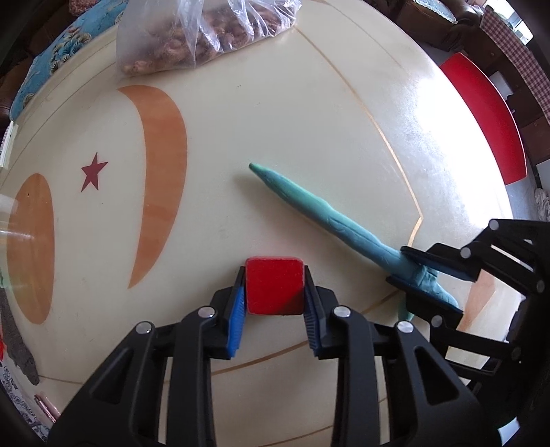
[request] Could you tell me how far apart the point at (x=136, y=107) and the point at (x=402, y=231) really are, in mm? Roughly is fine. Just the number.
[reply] 249
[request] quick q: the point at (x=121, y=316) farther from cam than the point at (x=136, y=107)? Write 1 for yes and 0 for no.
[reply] 0
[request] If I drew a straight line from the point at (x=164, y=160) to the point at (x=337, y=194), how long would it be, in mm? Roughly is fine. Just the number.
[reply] 128
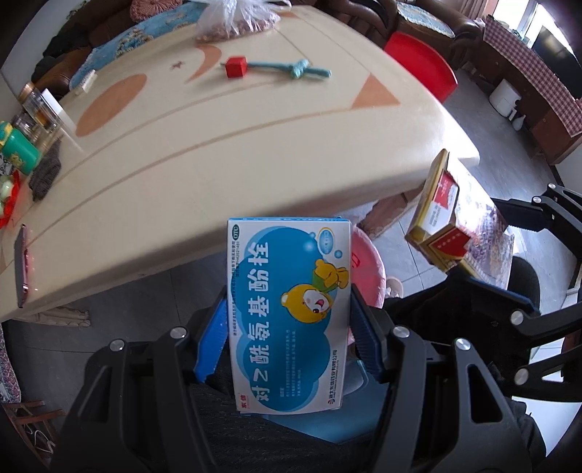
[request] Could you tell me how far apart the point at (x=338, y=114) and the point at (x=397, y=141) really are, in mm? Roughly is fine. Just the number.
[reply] 88
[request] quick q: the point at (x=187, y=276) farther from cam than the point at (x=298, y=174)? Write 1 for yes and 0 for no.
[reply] 1
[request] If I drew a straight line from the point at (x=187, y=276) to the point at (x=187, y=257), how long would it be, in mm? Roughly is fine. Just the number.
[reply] 481
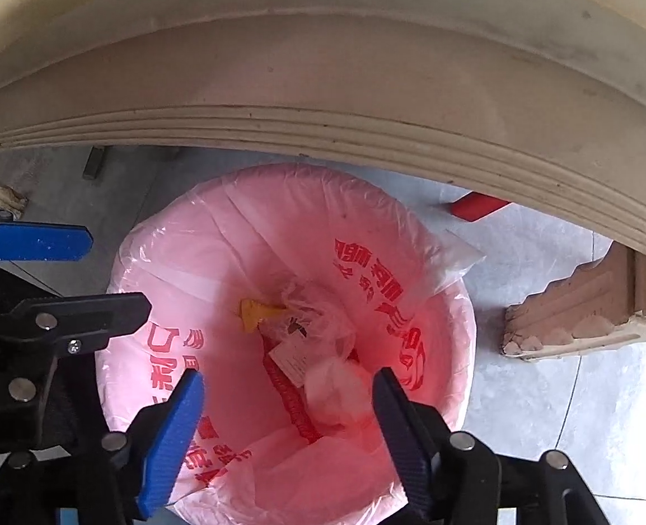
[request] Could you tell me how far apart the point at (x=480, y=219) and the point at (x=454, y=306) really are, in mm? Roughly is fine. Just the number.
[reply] 341
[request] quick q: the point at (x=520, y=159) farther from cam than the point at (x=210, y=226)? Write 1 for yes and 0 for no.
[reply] 0
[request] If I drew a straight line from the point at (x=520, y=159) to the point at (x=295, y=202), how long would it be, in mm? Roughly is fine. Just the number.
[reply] 181
